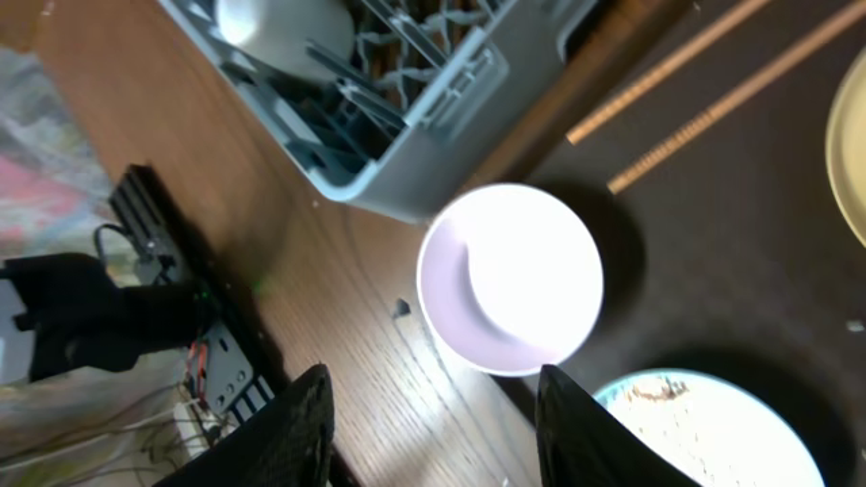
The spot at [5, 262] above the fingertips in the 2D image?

yes

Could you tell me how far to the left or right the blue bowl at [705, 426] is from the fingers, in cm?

16.3 centimetres right

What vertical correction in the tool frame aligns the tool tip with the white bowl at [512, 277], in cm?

8.6 centimetres down

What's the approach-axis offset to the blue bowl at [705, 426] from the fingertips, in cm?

11.8 centimetres

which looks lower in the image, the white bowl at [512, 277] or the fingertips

the fingertips

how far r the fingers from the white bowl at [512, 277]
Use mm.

235 millimetres

